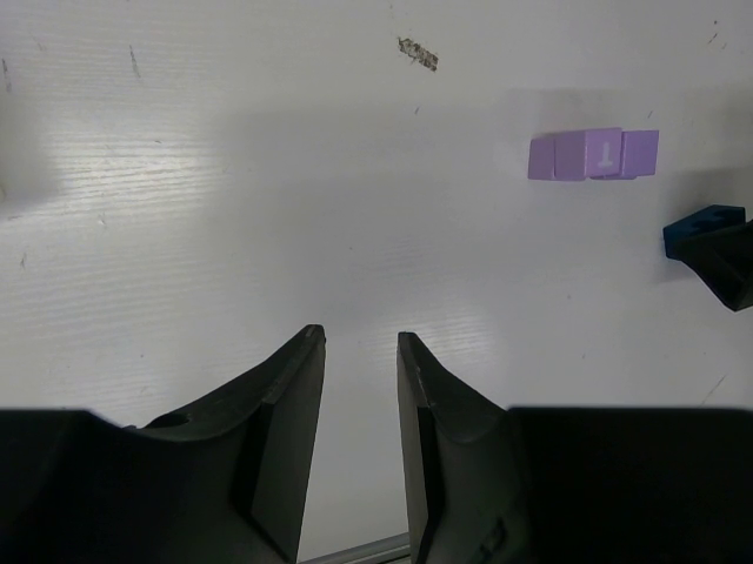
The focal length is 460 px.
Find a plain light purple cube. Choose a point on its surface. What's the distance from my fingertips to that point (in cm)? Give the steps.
Where the fingertips would meet: at (357, 338), depth: about 14.9 cm
Plain light purple cube: at (586, 153), depth: about 29.5 cm
Forward = object depth - fingertip depth = 29.5 - 14.9 = 14.6 cm
Right of the fingertips: about 14.1 cm
Down from the fingertips: about -10.2 cm
Straight-line distance = sqrt(forward^2 + right^2 + down^2) = sqrt(14.6^2 + 14.1^2 + (-10.2)^2) = 22.7 cm
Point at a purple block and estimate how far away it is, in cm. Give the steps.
Pixel: (542, 147)
Edges: (541, 138), (541, 179)
Apparent size = 179 - 138 = 41 px
Actual size: about 2.9 cm
Depth = focal length * actual size / apparent size = 460 * 2.9 / 41 = 32.5 cm
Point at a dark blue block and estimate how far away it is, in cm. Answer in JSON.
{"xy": [714, 217], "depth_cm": 39.7}
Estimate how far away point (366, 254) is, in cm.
33.1
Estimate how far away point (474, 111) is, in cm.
32.9
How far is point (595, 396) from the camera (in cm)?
43.3
